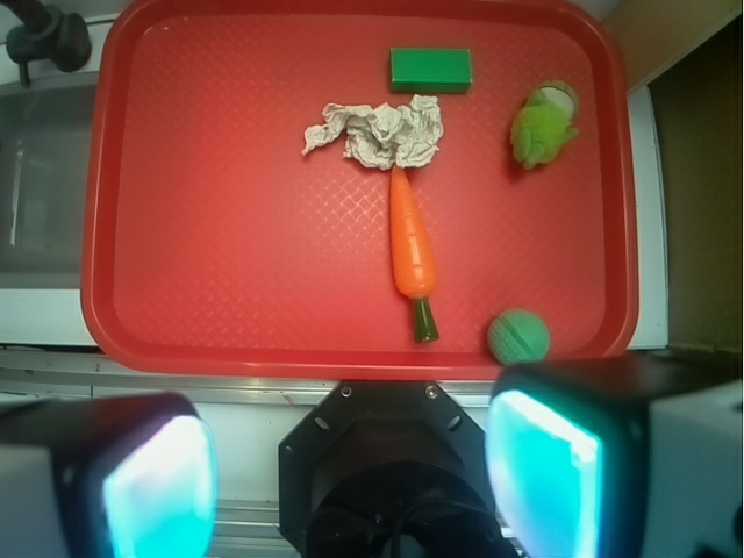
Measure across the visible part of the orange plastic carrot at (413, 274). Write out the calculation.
Physical span ≈ 12.5 cm
Edges: (401, 169), (422, 342)
Span in pixels = √((422 − 401)² + (342 − 169)²) = 174 px
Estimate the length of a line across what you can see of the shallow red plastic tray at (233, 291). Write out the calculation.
Physical span ≈ 41.3 cm
Edges: (87, 190), (632, 190)
Span in pixels = 632 − 87 = 545 px
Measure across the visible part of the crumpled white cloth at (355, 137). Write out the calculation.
Physical span ≈ 10.2 cm
Edges: (305, 142), (442, 129)
Span in pixels = √((442 − 305)² + (142 − 129)²) = 138 px
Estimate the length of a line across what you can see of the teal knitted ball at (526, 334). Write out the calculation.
Physical span ≈ 4.1 cm
Edges: (487, 340), (549, 331)
Span in pixels = √((549 − 487)² + (340 − 331)²) = 63 px
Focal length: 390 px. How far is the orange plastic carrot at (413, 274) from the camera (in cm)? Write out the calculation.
Depth = focal length × physical span / span in pixels = 390 × 12.5 / 174 = 28.0 cm
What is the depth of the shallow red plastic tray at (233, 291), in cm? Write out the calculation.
Depth = focal length × physical span / span in pixels = 390 × 41.3 / 545 = 29.6 cm
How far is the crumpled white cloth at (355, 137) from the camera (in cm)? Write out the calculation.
Depth = focal length × physical span / span in pixels = 390 × 10.2 / 138 = 28.8 cm
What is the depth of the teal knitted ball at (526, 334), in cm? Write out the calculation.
Depth = focal length × physical span / span in pixels = 390 × 4.1 / 63 = 25.4 cm
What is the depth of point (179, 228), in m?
0.29
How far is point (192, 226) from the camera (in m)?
0.29
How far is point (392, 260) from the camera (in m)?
0.29
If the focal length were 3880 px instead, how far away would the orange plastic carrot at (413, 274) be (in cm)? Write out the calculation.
Depth = focal length × physical span / span in pixels = 3880 × 12.5 / 174 = 278.7 cm
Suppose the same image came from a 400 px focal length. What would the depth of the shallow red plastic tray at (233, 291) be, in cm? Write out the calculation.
Depth = focal length × physical span / span in pixels = 400 × 41.3 / 545 = 30.3 cm
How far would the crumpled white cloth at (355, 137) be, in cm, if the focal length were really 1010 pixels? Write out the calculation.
Depth = focal length × physical span / span in pixels = 1010 × 10.2 / 138 = 74.7 cm
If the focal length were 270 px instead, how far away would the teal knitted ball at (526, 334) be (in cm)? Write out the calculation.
Depth = focal length × physical span / span in pixels = 270 × 4.1 / 63 = 17.6 cm
